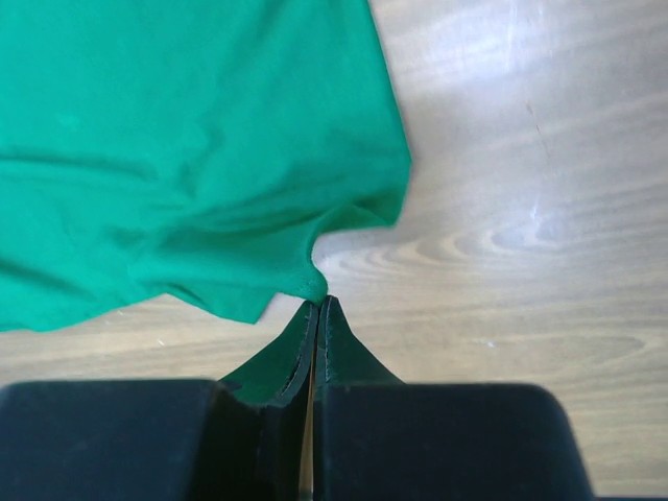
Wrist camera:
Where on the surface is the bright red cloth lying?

The cloth is green, not red, and it lies at the upper left of the surface.

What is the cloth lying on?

A wood-grain surface

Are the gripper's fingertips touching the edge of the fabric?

Yes, the fingertips are at the fabric's lower edge.

From where the camera is, is the surface at (x=103, y=279) the more distant one compared to the point at pixel (x=188, y=136)? Answer yes or no.

yes

